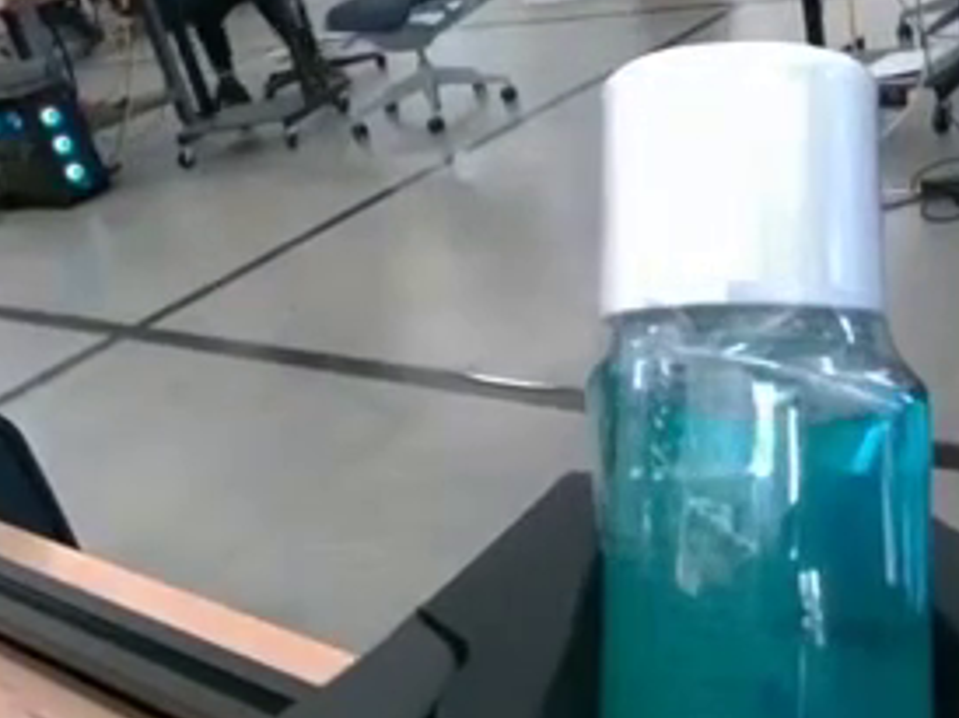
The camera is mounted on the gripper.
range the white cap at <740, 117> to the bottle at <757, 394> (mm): 25
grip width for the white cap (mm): 24
